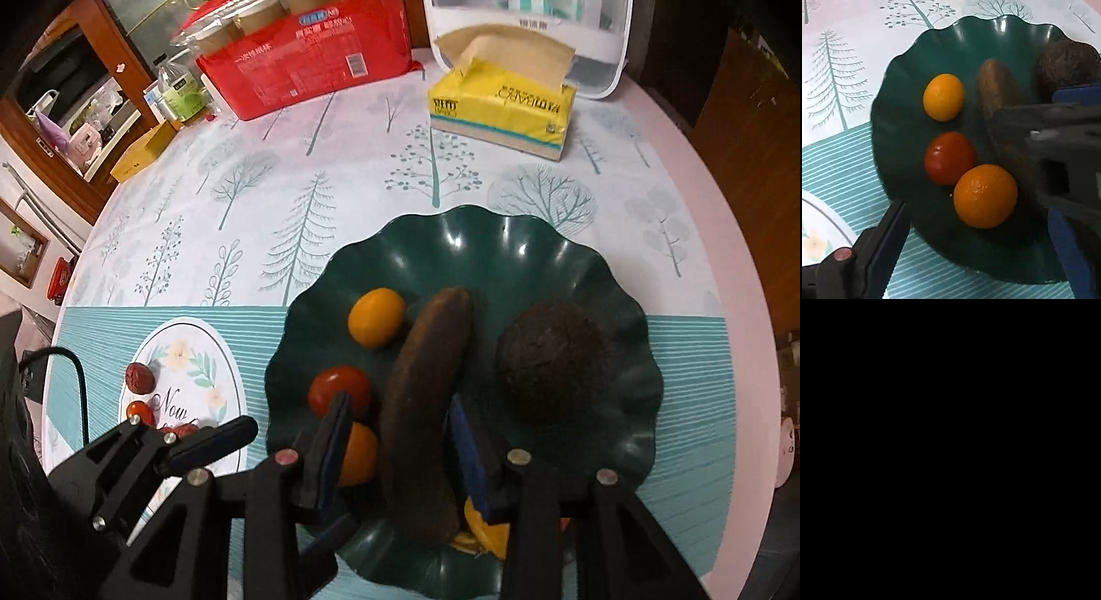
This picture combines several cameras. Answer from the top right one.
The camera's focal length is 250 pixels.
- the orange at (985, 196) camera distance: 5.5in
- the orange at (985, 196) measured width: 1.6in
